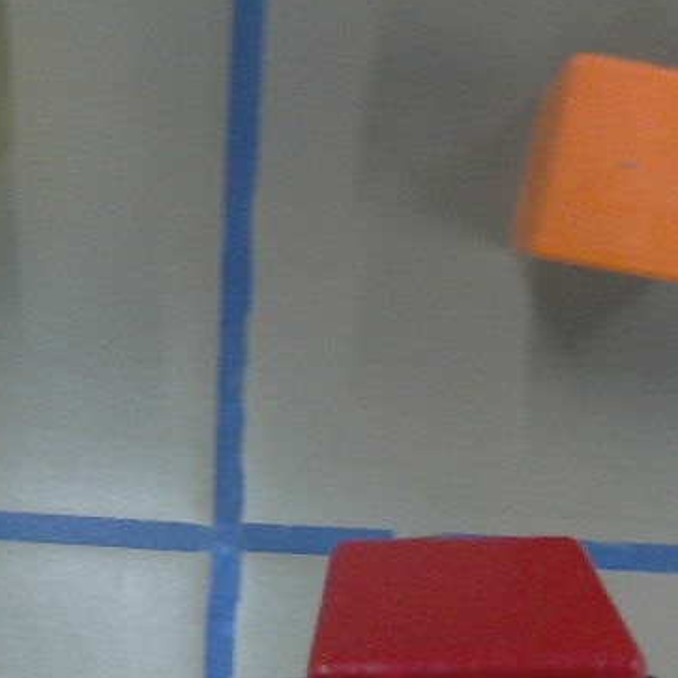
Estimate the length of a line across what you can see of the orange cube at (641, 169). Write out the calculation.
True size ≈ 5.0 cm
Opposite edges: (621, 272), (662, 67)
Size in the image = √((662 − 621)² + (272 − 67)²) = 209 px
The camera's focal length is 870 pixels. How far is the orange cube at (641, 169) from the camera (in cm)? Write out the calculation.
Depth = focal length × true size / size in the image = 870 × 5.0 / 209 = 20.8 cm
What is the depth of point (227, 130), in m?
0.261
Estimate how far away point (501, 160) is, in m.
0.262
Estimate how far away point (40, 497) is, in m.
0.285
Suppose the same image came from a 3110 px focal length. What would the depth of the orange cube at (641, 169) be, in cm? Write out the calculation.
Depth = focal length × true size / size in the image = 3110 × 5.0 / 209 = 74.4 cm
